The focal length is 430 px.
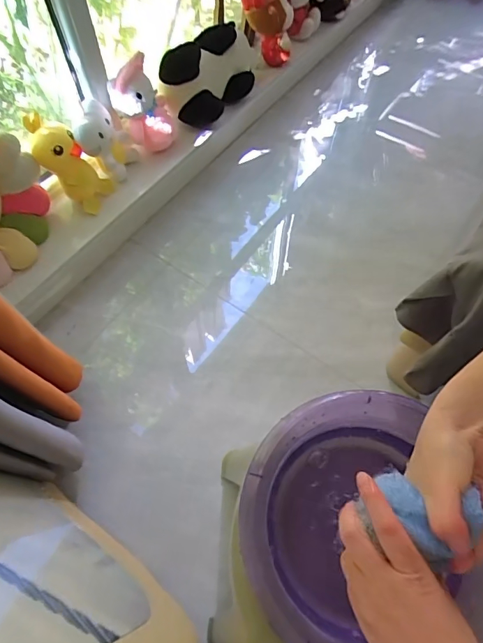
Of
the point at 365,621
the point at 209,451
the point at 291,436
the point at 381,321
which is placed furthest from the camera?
the point at 381,321

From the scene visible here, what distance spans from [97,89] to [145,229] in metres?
0.401

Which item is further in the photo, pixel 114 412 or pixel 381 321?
pixel 381 321

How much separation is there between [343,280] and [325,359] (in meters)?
0.251

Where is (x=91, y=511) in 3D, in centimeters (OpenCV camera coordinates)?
(-31.6, 40.2, 90.5)

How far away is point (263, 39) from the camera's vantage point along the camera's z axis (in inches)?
54.52

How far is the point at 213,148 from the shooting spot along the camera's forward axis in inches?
53.56

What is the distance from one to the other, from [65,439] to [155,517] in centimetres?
25.6

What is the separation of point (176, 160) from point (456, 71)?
1280 millimetres

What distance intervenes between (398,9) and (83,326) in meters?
1.947

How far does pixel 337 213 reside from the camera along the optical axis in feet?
4.443

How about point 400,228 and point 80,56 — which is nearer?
point 80,56

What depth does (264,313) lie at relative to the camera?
1.157 m

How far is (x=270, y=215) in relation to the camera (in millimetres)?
2821

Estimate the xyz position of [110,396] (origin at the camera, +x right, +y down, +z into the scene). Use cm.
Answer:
(-31.4, 18.0, 102.9)

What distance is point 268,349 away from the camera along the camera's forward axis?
1.112 meters

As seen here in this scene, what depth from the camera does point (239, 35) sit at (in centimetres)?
125.9

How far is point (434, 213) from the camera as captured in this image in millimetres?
1283

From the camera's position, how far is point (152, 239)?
1394 mm

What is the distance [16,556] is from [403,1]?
2.435 m

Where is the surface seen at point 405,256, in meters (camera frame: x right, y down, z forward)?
(0.472, -0.188, 1.236)

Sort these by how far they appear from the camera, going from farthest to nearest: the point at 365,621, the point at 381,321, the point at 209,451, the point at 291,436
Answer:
1. the point at 381,321
2. the point at 209,451
3. the point at 291,436
4. the point at 365,621
